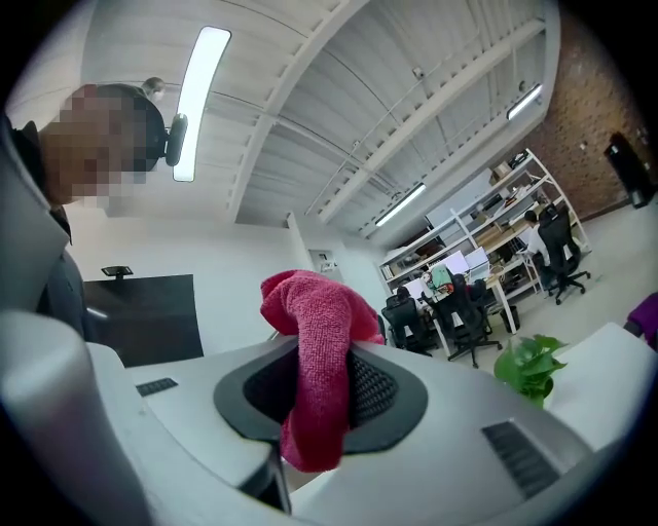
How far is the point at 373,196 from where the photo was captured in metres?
2.806

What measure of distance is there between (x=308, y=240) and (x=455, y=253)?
91.74 inches

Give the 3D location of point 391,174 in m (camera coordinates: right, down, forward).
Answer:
(1.166, -1.517, 2.396)

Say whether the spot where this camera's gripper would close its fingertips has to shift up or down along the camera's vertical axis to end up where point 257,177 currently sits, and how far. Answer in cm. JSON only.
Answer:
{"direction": "up", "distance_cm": 110.9}

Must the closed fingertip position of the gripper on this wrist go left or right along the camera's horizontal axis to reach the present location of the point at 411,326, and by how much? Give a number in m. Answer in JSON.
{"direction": "right", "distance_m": 1.259}

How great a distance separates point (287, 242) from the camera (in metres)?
2.406

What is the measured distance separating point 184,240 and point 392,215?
3236mm

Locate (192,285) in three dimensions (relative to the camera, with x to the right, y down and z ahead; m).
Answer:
(-0.946, 0.179, 0.903)

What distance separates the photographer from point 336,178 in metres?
2.181

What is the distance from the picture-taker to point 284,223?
273.2 cm

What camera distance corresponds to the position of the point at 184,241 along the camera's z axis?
1465 millimetres

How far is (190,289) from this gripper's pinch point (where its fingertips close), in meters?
1.232

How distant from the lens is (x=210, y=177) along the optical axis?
1.488m

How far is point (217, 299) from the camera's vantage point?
143.4 cm

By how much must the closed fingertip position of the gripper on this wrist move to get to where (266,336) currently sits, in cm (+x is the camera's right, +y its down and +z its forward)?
(-63.1, 78.7, 143.6)

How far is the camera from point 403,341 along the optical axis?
1.997 m

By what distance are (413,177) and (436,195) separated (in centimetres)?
72.9

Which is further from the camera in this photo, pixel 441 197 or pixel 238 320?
pixel 441 197

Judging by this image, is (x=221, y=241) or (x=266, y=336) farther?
(x=221, y=241)

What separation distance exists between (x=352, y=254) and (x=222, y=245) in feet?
7.410

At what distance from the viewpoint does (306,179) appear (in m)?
2.040

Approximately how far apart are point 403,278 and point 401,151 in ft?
8.670

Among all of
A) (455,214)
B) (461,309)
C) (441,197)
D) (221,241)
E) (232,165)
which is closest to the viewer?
(461,309)

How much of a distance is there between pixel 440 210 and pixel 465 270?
302.2 cm

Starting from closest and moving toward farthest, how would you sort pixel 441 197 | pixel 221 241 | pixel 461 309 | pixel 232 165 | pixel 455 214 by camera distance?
pixel 461 309, pixel 232 165, pixel 221 241, pixel 455 214, pixel 441 197

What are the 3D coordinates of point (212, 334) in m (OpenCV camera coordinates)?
(-1.103, 0.729, 1.234)
